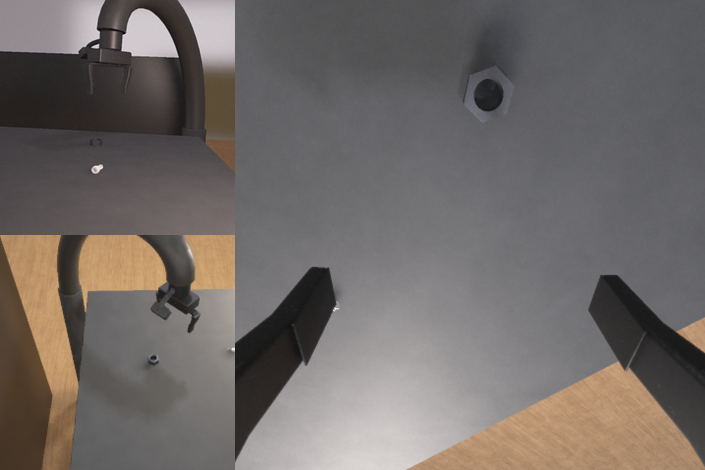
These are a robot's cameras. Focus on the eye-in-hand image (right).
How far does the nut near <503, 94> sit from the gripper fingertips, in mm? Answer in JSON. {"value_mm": 155}
